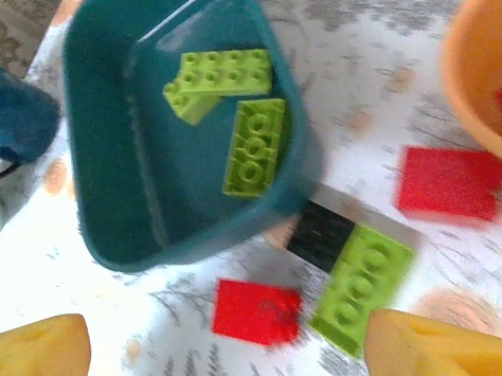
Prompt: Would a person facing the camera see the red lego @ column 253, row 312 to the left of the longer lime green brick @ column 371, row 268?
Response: No.

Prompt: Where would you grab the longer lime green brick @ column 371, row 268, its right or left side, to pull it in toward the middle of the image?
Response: Left.

